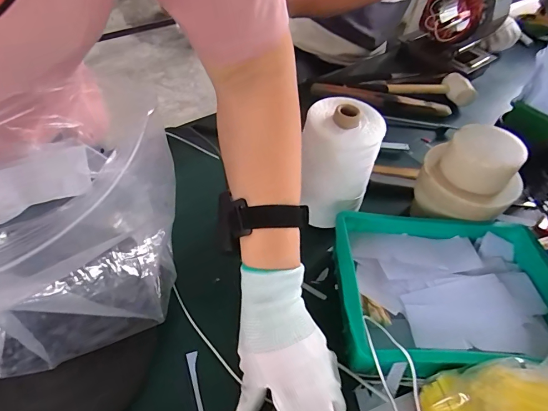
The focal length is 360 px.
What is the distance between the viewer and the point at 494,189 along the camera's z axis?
43.9 centimetres

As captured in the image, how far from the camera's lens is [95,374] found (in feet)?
1.175

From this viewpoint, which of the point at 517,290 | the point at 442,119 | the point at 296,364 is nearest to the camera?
the point at 296,364

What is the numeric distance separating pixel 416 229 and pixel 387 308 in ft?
0.364

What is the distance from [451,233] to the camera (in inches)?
18.19

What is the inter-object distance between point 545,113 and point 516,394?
400 millimetres

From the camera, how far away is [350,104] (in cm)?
44.4

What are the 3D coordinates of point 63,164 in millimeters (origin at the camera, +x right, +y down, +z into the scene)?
(-214, -42, 343)

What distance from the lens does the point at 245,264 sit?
0.348m

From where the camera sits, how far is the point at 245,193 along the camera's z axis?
341mm

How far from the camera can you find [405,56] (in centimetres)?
89.0

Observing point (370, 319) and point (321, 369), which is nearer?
point (321, 369)

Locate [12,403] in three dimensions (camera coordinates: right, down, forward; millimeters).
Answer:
(-251, 189, 333)

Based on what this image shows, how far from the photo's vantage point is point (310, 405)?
0.309m

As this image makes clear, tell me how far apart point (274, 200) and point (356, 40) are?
785 mm

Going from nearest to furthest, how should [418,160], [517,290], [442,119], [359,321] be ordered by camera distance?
1. [359,321]
2. [517,290]
3. [418,160]
4. [442,119]

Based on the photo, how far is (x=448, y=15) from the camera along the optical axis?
84.0cm

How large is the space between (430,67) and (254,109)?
0.659 meters

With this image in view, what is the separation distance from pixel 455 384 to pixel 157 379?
11.69 inches

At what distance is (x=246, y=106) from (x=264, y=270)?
152mm

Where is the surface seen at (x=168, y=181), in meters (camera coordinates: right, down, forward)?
(-0.099, -0.023, 0.323)

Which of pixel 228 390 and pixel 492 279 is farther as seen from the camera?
pixel 492 279
